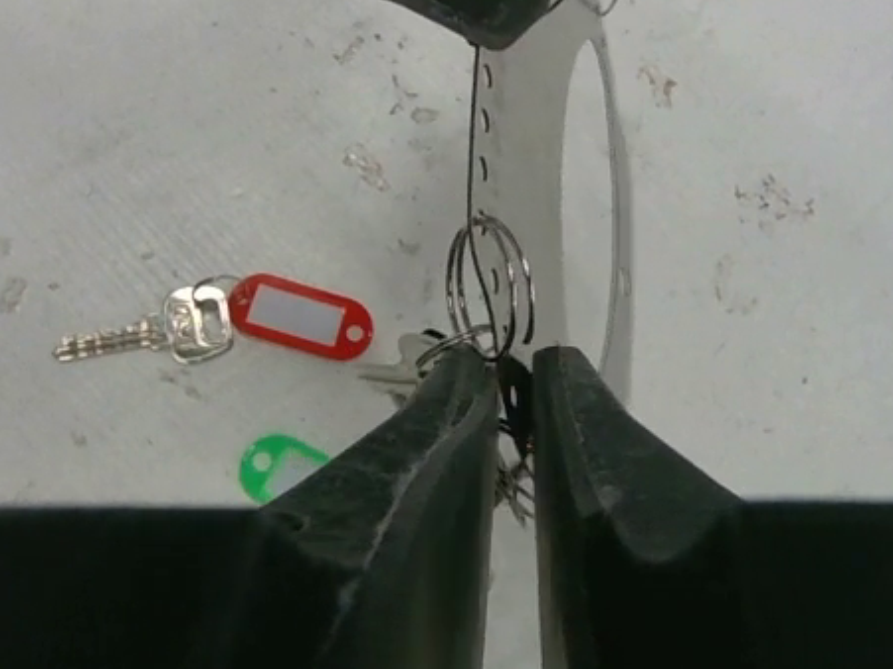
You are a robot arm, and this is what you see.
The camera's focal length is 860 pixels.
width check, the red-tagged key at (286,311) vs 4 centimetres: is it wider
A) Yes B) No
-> B)
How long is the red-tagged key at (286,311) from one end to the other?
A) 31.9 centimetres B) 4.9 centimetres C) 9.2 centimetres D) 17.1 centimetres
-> B)
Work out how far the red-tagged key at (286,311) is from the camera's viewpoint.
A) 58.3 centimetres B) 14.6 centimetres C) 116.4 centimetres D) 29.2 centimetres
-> D)
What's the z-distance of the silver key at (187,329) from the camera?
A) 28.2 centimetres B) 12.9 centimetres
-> A)
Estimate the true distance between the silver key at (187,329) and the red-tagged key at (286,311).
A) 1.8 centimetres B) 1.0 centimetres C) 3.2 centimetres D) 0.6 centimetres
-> C)
